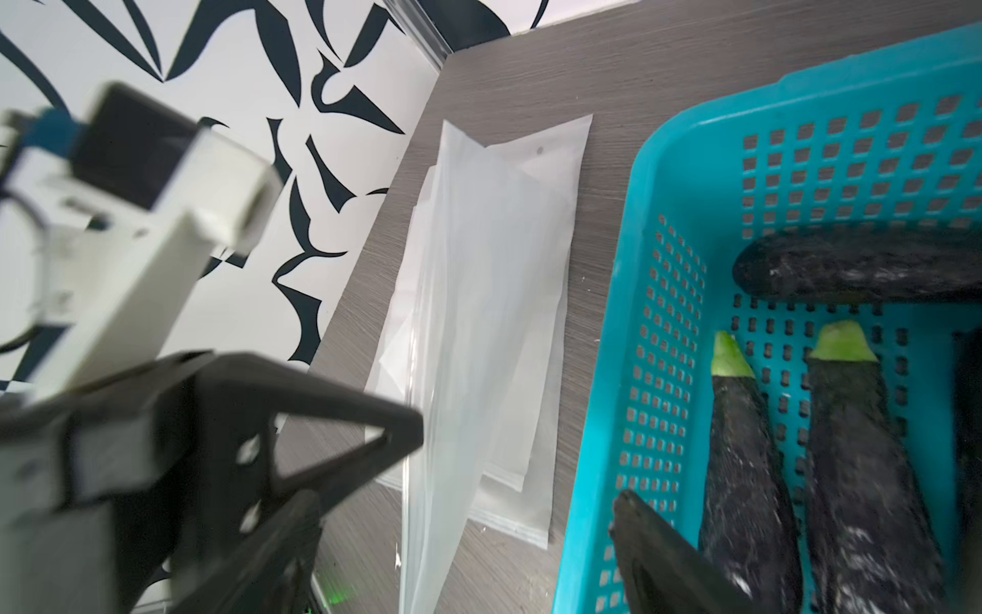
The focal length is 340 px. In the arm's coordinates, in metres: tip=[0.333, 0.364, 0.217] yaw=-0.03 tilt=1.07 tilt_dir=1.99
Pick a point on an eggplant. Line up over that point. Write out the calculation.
Eggplant: at (748, 531)
Going straight down, the gripper lands at: (596, 500)
Offset right in the picture ~ 0.051 m
Offset up in the picture ~ -0.012 m
Picture right, in the arm's axes = (cos(yaw), sin(yaw)) = (cos(-0.03), sin(-0.03)) = (1.000, -0.030)
Picture up, in the arm's axes = (-sin(yaw), cos(yaw)) = (0.030, 1.000)
Move = offset right * picture right + offset up * picture up = 0.051 * (1.000, -0.030) + (-0.012) * (0.030, 1.000) = (0.051, -0.014) m
New position = tip + move = (0.333, 0.364) + (0.051, -0.014) = (0.384, 0.350) m
Distance to move = sqrt(0.051**2 + (-0.014)**2) = 0.053 m
Lined up before moving (within 0.02 m)? 0.053 >= 0.02, so no
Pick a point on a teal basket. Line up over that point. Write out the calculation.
Teal basket: at (850, 146)
Going straight down, the gripper lands at: (596, 500)
Offset right in the picture ~ 0.136 m
Offset up in the picture ~ 0.145 m
Picture right, in the arm's axes = (cos(yaw), sin(yaw)) = (cos(-0.03), sin(-0.03)) = (1.000, -0.030)
Picture up, in the arm's axes = (-sin(yaw), cos(yaw)) = (0.030, 1.000)
Move = offset right * picture right + offset up * picture up = 0.136 * (1.000, -0.030) + 0.145 * (0.030, 1.000) = (0.140, 0.141) m
New position = tip + move = (0.333, 0.364) + (0.140, 0.141) = (0.473, 0.505) m
Distance to move = sqrt(0.140**2 + 0.141**2) = 0.199 m
Lined up before moving (within 0.02 m)? 0.199 >= 0.02, so no
